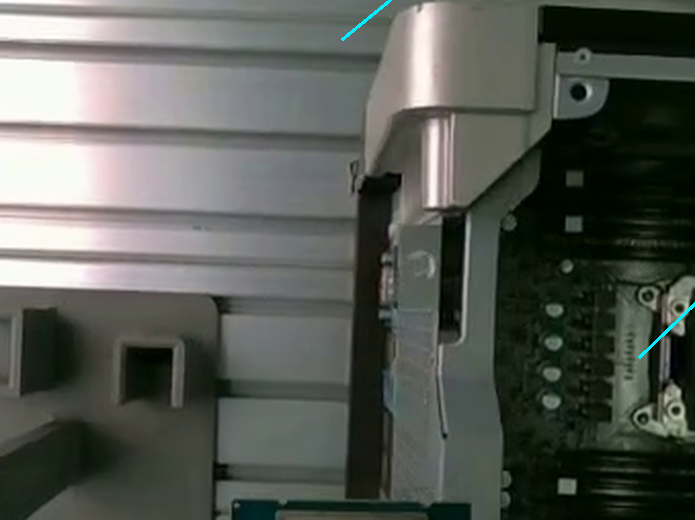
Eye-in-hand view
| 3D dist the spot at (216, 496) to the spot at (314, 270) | 0.117 m |
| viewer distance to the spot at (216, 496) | 0.380 m |
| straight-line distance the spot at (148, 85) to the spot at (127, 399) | 0.153 m |
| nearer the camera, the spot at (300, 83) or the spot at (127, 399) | the spot at (127, 399) |
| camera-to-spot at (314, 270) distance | 0.391 m |
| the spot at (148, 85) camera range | 0.392 m |
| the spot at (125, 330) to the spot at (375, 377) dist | 0.119 m |
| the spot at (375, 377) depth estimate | 0.372 m |
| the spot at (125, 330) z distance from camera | 0.377 m |
